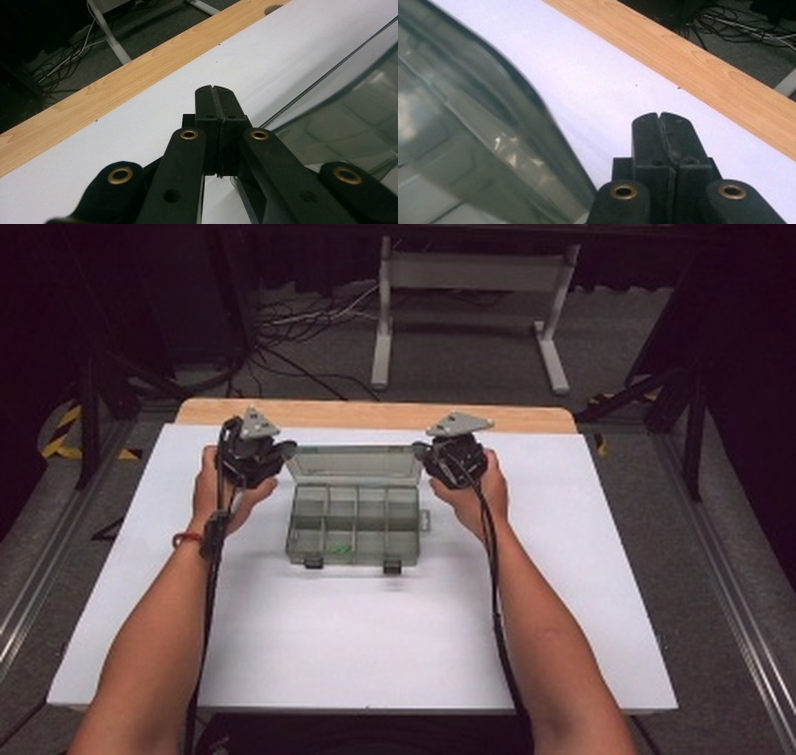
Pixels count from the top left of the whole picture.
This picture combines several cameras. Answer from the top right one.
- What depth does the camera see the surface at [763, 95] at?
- approximately 31 centimeters
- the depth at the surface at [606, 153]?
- approximately 23 centimeters
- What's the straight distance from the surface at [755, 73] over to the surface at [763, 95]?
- approximately 125 centimeters
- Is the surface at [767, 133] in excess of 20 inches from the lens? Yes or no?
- no
